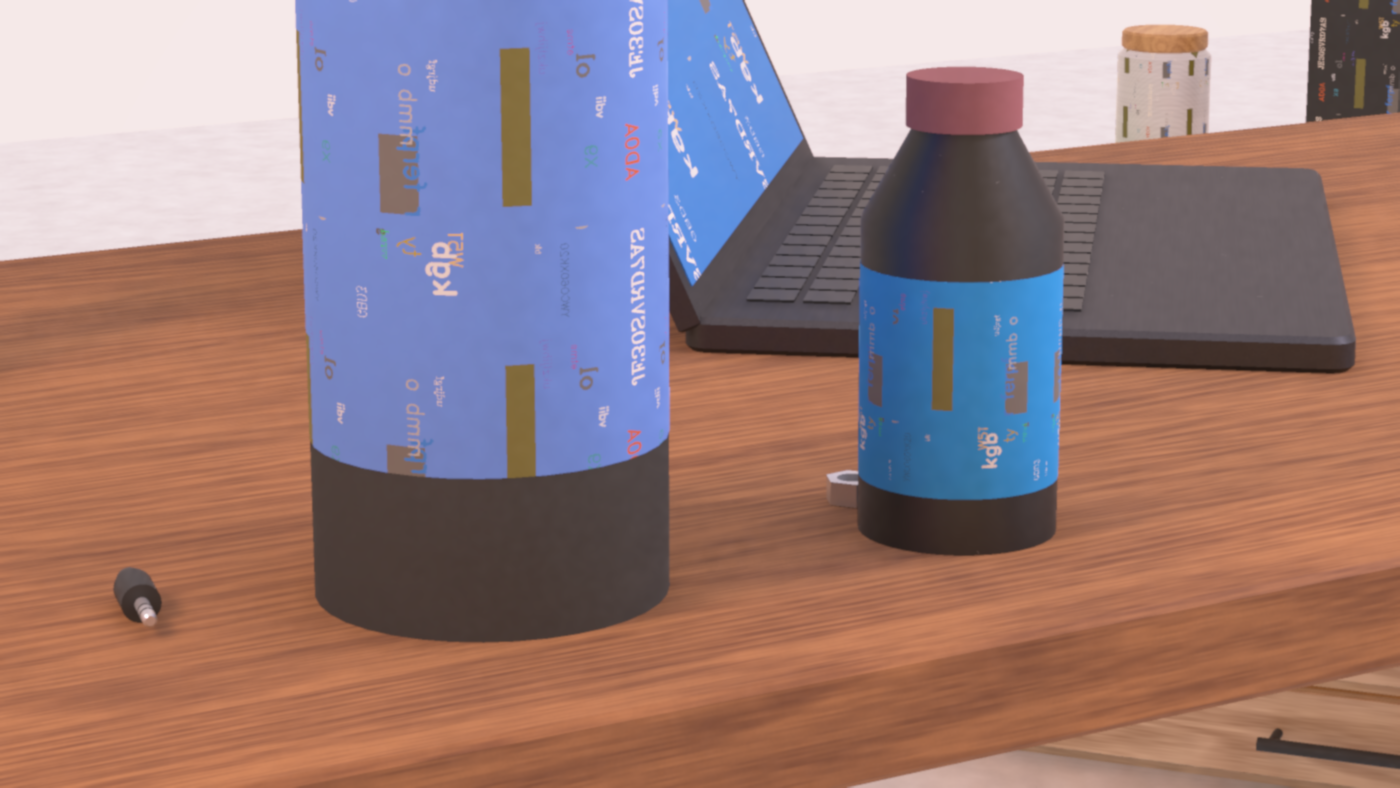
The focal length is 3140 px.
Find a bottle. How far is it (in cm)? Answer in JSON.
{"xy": [960, 327], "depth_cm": 79.0}
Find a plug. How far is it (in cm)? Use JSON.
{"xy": [137, 596], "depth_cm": 75.1}
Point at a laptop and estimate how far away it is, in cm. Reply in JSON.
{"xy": [1126, 235], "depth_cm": 115.5}
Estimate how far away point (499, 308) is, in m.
0.719
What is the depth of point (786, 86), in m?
6.138
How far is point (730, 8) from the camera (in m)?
1.275
